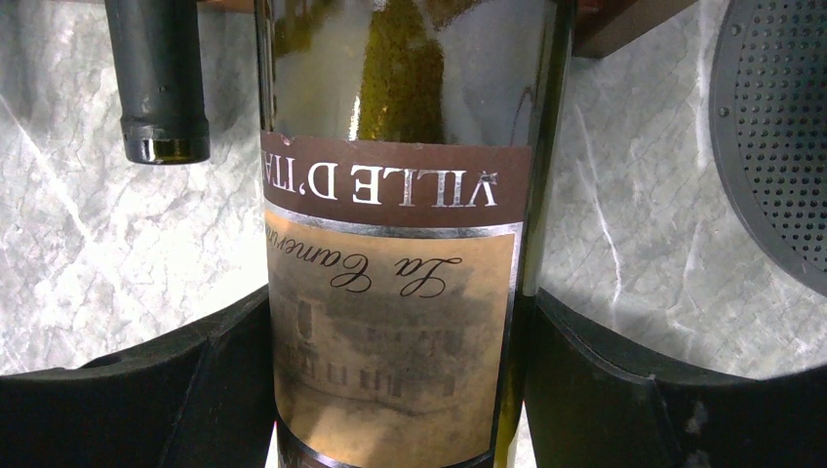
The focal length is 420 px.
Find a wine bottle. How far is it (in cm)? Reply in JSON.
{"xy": [412, 85], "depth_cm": 7.2}
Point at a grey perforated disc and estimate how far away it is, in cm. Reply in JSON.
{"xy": [767, 88], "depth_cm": 16.1}
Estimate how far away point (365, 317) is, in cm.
8.2
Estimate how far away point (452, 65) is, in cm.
7.2
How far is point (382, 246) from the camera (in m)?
0.078
